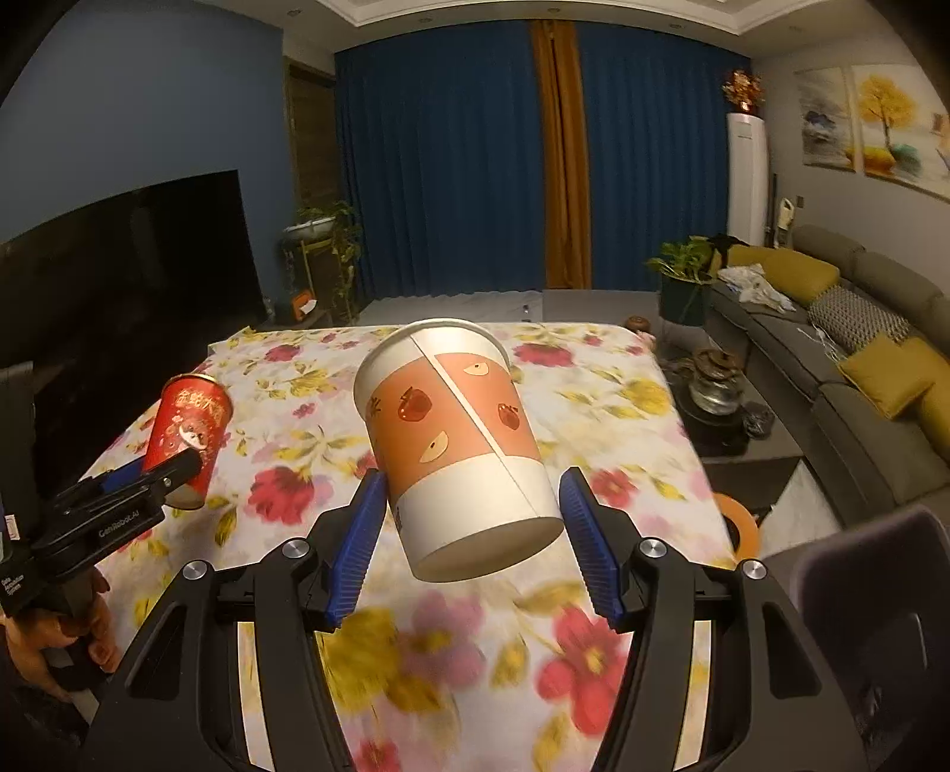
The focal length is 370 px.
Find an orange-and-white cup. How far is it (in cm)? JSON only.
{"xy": [473, 502], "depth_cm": 8.9}
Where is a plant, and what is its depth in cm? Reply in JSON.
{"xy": [687, 261], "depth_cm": 100.0}
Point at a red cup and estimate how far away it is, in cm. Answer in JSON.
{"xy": [196, 408], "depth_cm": 19.9}
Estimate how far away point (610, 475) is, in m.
0.28
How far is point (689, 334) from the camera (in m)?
1.01
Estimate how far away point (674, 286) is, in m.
0.97
